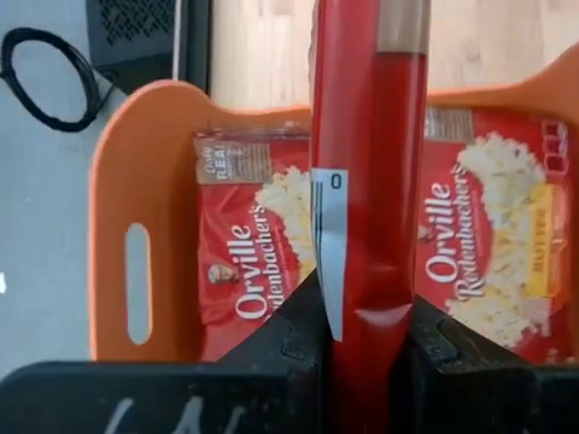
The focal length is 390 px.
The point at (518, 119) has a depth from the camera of 0.21 m.
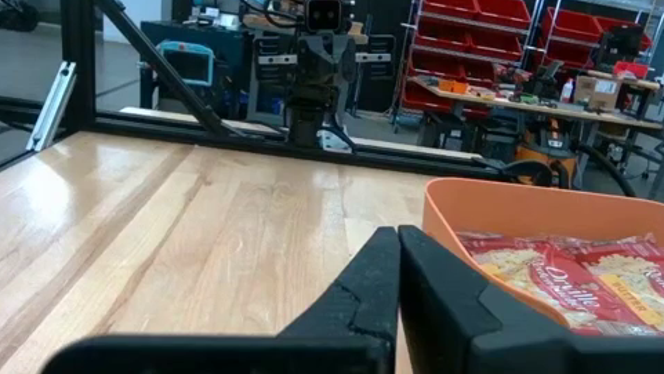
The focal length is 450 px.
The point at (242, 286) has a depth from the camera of 0.40 m.
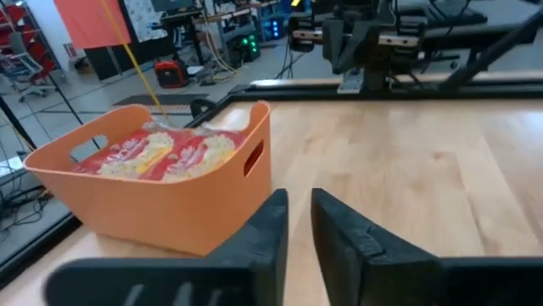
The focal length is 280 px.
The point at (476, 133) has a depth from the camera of 0.44 m.
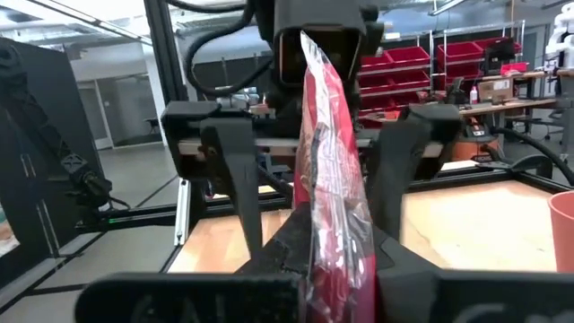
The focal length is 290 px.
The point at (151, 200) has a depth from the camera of 3.09 m.
